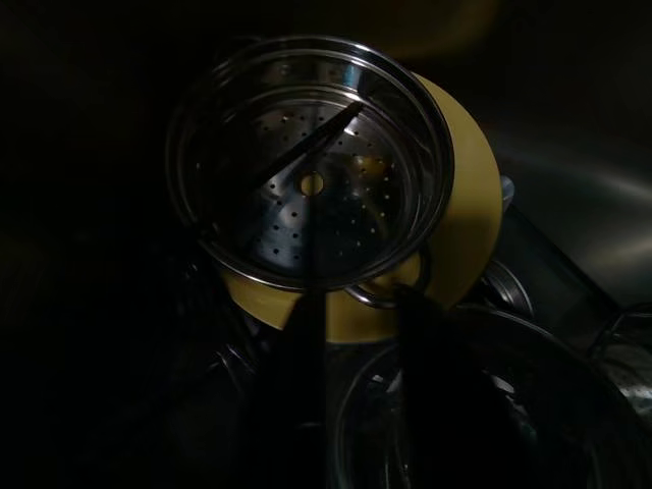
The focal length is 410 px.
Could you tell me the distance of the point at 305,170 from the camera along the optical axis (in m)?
0.320

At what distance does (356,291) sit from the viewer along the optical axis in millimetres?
259

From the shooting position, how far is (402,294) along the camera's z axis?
0.319 feet

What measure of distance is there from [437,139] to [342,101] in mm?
85

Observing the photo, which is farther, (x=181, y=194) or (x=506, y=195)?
(x=506, y=195)

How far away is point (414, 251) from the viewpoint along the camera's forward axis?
24.5 cm

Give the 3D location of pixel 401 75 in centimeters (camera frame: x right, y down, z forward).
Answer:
(5.6, -11.5, 29.0)

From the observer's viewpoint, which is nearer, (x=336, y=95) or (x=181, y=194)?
(x=181, y=194)

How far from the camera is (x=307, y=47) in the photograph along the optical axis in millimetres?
289

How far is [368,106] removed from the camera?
1.055 feet

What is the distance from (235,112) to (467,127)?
0.596ft

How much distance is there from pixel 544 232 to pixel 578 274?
43mm

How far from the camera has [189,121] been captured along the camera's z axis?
11.07 inches

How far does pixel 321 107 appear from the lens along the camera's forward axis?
0.326 meters

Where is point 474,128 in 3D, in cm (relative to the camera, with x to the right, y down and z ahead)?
(12.0, -8.6, 32.2)

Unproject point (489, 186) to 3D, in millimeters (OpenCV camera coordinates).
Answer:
(125, -38, 306)

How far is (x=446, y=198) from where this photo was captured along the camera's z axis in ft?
0.878

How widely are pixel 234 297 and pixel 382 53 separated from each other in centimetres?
20.0

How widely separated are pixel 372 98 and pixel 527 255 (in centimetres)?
17.7

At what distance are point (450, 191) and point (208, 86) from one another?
18.0cm
